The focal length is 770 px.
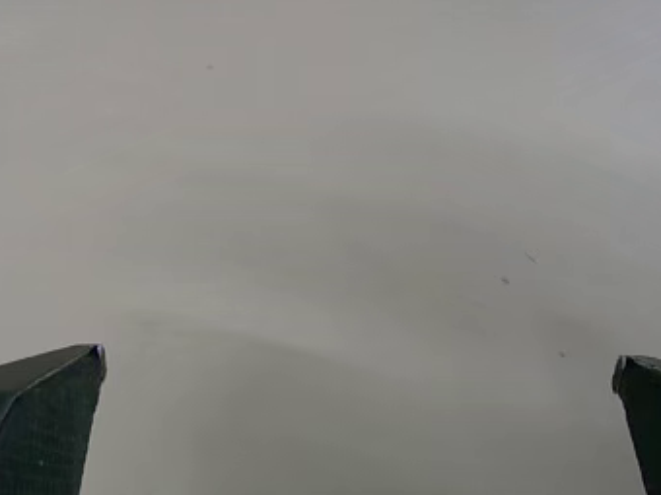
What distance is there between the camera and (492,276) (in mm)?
161

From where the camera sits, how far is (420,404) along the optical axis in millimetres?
135

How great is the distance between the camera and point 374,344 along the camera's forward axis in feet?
0.481

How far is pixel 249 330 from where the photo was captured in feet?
0.488

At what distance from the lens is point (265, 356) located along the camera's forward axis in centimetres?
14.4

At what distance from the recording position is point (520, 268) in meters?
0.162

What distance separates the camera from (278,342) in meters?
0.147

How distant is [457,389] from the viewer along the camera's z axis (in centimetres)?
13.7

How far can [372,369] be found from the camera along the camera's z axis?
0.142 m
